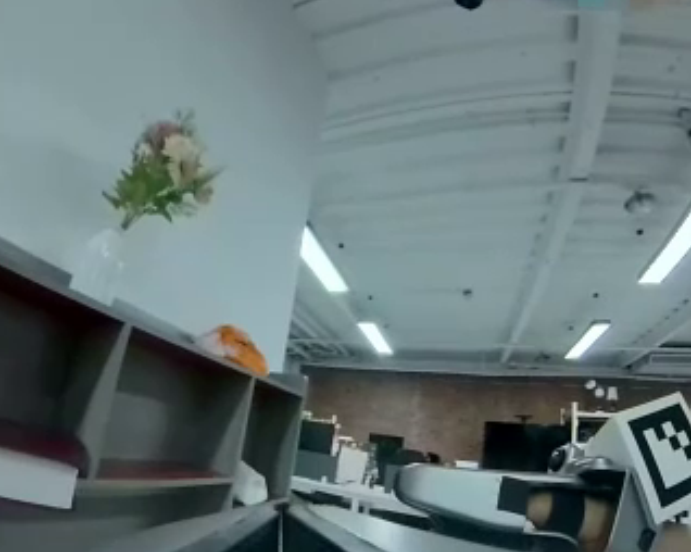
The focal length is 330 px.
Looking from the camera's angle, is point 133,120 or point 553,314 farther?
point 553,314

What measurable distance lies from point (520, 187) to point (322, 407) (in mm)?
4078

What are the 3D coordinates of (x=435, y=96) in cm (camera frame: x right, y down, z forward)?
(53.6, -104.2, 185.9)

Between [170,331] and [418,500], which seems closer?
[418,500]

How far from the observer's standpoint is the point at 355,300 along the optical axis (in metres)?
4.293

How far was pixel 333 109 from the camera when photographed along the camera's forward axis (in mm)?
1988

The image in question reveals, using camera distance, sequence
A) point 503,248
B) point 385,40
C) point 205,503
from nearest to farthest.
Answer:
point 205,503, point 385,40, point 503,248

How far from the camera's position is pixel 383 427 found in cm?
468.1

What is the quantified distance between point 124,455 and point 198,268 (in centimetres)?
42.6

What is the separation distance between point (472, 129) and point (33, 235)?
224.8 centimetres

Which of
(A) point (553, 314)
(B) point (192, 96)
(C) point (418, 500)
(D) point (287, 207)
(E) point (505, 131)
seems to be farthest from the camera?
(A) point (553, 314)

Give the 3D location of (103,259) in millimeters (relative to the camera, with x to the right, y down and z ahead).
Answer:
(-331, -35, 383)

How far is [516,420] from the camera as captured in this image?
4.607m

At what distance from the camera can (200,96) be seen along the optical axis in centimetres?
75.7

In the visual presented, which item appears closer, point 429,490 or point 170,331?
point 429,490

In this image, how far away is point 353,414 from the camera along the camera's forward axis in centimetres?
481.3

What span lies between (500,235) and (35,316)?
3.144 m

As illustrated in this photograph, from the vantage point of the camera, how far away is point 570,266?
3017mm

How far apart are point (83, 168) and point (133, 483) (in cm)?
50.8

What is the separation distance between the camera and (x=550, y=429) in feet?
14.304

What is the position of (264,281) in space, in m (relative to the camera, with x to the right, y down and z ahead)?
(-0.241, 0.013, 0.960)

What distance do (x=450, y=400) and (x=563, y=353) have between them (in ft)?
6.463

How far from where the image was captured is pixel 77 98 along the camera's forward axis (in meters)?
0.432
